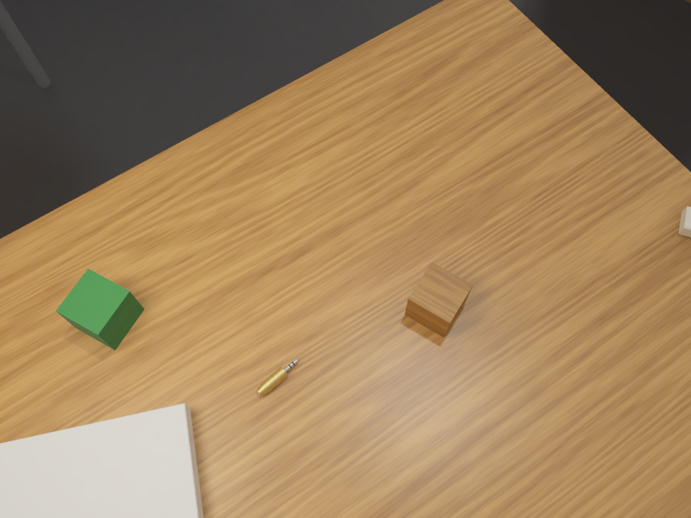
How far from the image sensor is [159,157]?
0.638 meters

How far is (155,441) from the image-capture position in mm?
507

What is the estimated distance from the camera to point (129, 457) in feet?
1.650

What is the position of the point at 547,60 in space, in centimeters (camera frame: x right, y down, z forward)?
(20.7, -20.4, 68.3)

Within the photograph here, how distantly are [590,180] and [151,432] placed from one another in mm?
445

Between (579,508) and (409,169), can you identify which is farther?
(409,169)

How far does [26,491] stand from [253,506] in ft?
0.549

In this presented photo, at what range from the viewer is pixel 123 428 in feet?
1.679

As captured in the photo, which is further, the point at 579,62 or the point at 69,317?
the point at 579,62

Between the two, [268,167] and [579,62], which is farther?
[579,62]

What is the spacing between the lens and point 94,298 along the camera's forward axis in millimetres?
533

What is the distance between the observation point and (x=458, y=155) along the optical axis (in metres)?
0.636

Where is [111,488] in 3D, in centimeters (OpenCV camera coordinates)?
(-17.4, 17.0, 49.3)

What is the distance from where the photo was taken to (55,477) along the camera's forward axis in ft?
1.631

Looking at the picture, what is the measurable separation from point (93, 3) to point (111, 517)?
1.484m

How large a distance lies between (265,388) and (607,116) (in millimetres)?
421

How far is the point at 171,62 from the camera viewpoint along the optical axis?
61.43 inches
